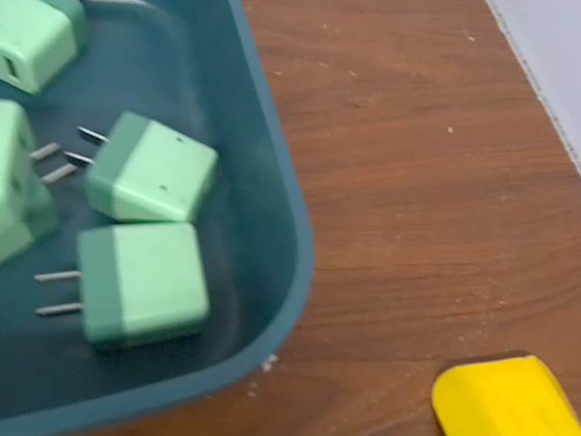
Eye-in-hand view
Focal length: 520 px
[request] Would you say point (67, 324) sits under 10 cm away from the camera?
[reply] no
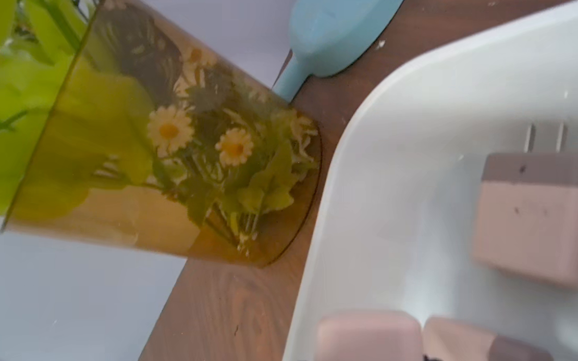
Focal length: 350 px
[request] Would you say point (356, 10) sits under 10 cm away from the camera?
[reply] no
